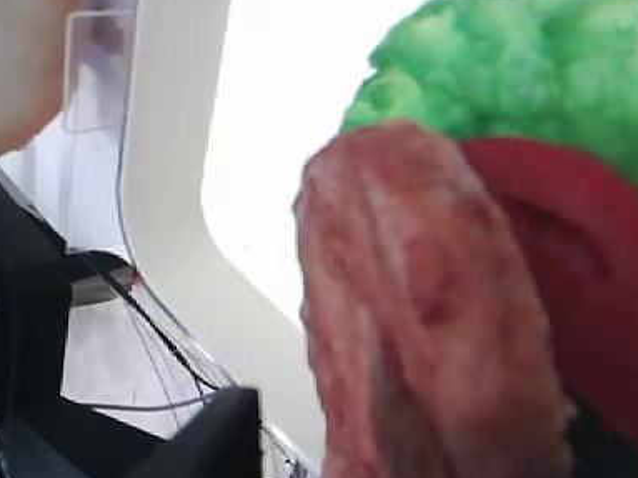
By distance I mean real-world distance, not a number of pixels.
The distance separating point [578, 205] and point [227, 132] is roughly 6 inches.
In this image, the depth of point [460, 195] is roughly 4 inches.
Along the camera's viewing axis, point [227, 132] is 10 inches out.
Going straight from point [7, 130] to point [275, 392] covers 5 inches.
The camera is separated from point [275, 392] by 9 inches.
